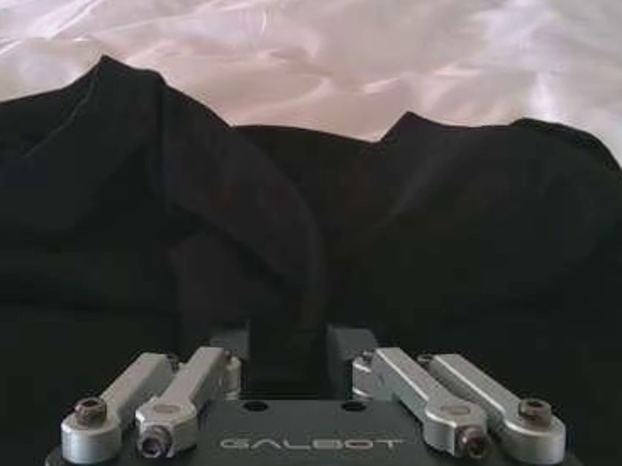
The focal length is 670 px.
Ranking pixel (x=311, y=109) and pixel (x=455, y=27) by distance from the camera, which comes out farther? pixel (x=455, y=27)
which of pixel (x=365, y=21) and pixel (x=463, y=112) does the camera see from farther away pixel (x=365, y=21)
How much extra depth does pixel (x=594, y=49) have over pixel (x=616, y=92), in millimeters? 105
What's the camera depth reading for pixel (x=258, y=53), in millimeters? 522
